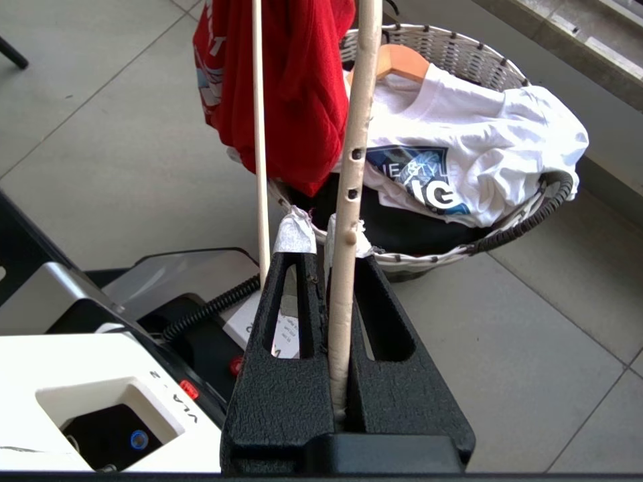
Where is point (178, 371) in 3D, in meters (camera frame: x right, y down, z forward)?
(-0.138, 0.126, 0.408)

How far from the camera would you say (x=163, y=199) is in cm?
91.4

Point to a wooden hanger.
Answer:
(398, 60)

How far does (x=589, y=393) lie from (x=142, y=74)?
3.742 ft

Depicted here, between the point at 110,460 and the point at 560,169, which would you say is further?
the point at 560,169

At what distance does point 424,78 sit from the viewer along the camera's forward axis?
1.959ft

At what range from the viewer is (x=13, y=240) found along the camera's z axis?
0.409m

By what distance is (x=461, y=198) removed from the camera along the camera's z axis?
1.827ft

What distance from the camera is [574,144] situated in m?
0.552

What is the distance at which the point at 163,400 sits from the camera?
1.136ft

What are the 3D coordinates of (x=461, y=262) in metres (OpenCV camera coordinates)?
(0.273, 0.043, 0.878)

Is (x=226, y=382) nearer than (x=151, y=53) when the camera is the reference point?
Yes

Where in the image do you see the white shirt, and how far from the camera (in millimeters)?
(454, 133), 568 millimeters

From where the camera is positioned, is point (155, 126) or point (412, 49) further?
point (155, 126)

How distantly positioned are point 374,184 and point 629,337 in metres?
0.631

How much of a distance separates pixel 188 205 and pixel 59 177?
31.2 cm

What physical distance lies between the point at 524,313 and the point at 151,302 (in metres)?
0.681

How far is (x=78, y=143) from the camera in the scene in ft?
3.100

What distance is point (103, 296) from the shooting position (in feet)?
1.411
